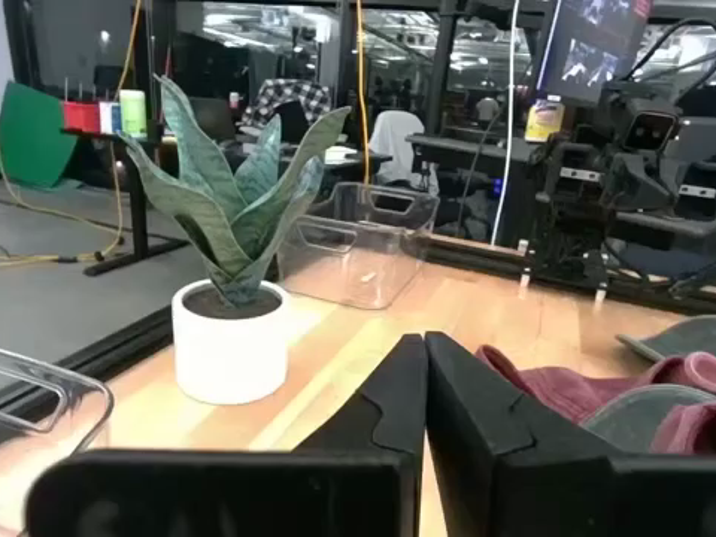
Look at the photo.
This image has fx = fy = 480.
### Can you estimate how far pixel <460, 78> is from pixel <46, 231> (cm)?
313 cm

### Is pixel <509, 464> nearer to the camera than pixel <713, 143>, or the other way round?
pixel <509, 464>

### How do pixel <573, 361> and pixel <381, 81> compare, which is closer to the camera?
pixel <573, 361>

### how far away is pixel <376, 36> from the camera in this shot
Give it in cm.
404 cm

### Under 200 cm from the camera, pixel <46, 231>?
no

### Q: distance between pixel <376, 36> and pixel <381, 81> (cm)?
37 cm

